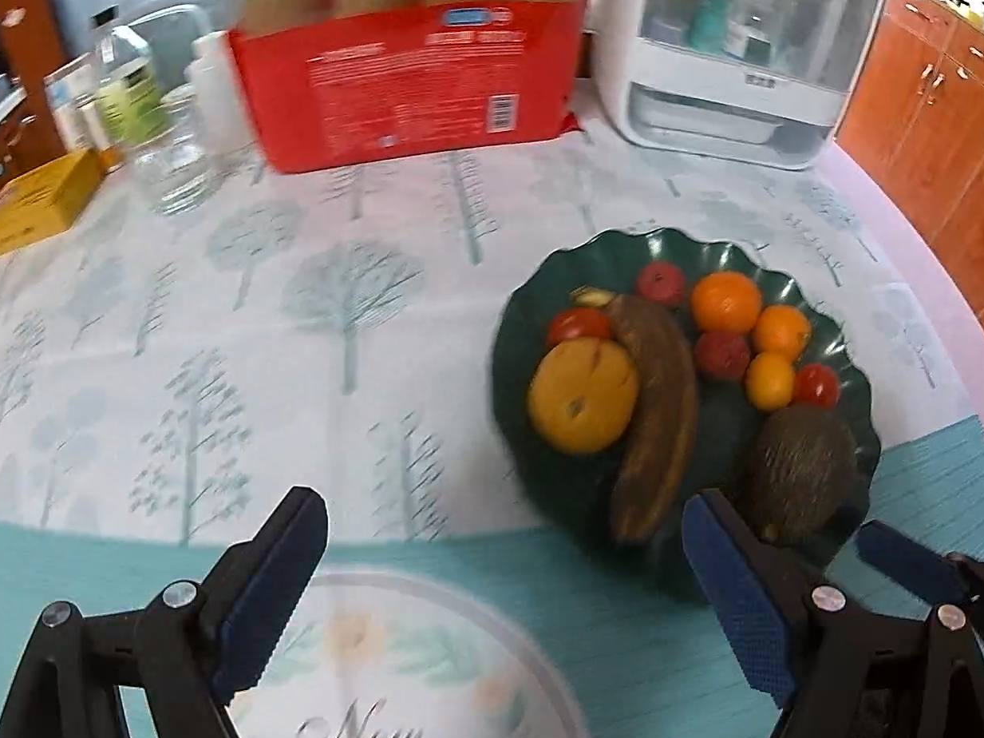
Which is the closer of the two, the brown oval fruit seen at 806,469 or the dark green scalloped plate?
The brown oval fruit is nearer the lens.
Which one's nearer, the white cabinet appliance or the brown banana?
That would be the brown banana.
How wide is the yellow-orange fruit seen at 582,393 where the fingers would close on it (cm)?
5.0 centimeters or so.
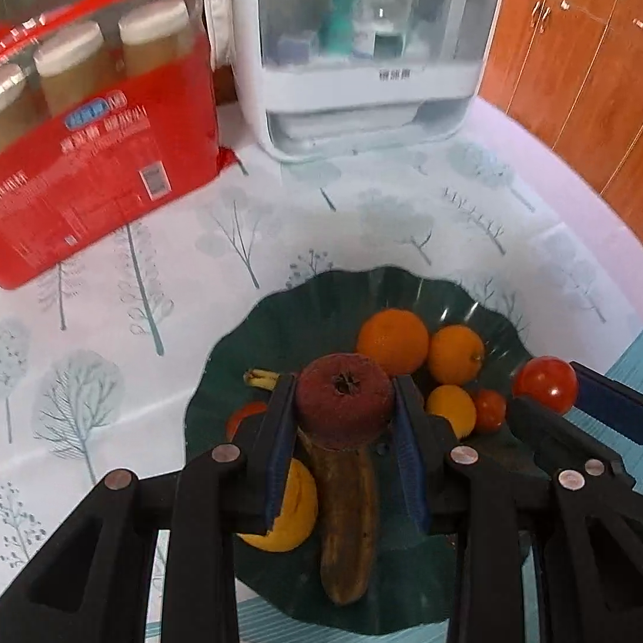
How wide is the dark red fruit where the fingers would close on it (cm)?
3.0 centimeters or so.
